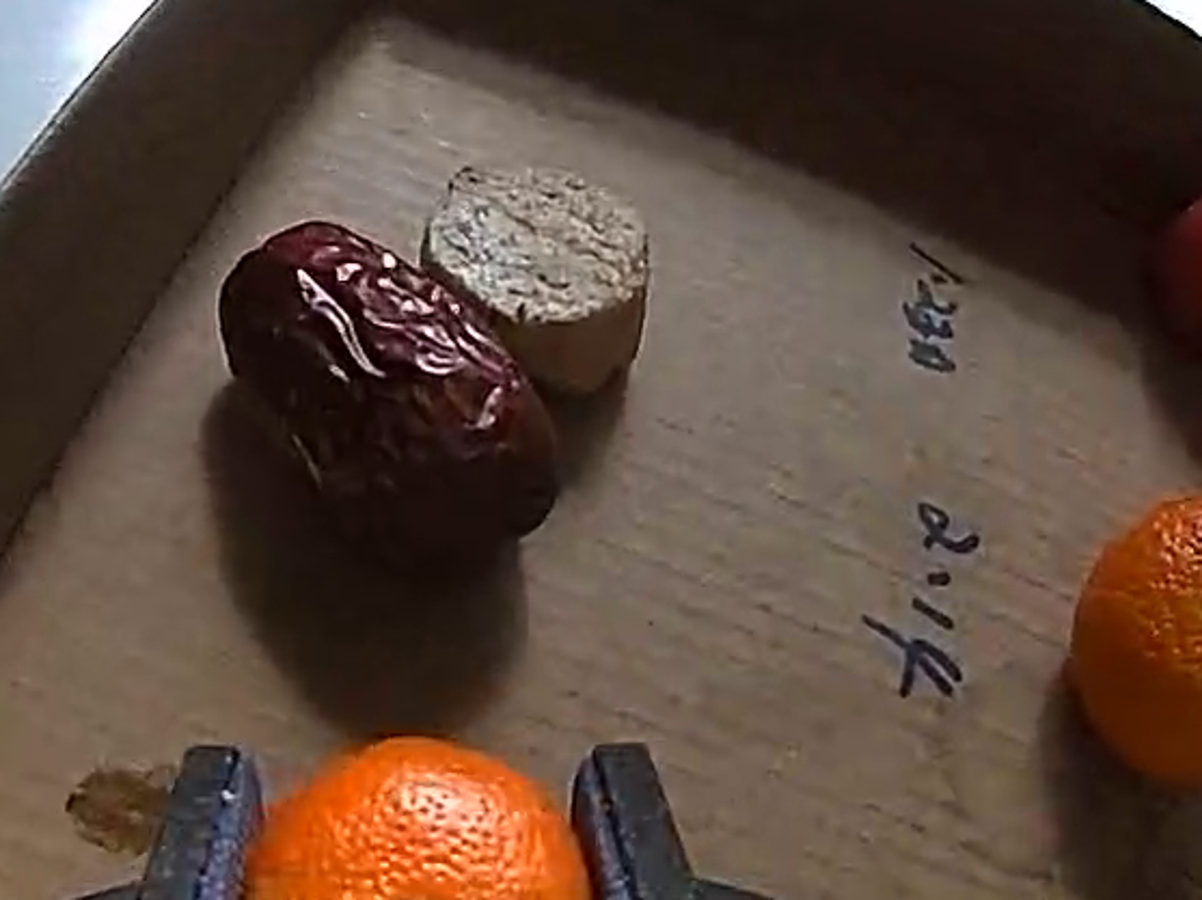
Q: From the point of view of a person staring straight into this camera, is the dark date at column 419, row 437 toward their right or left?
[A] right [B] left
A: A
Q: Measured horizontally, which side edge of the photo is a longer distance from the dark date: left or right?
[A] left [B] right
A: B
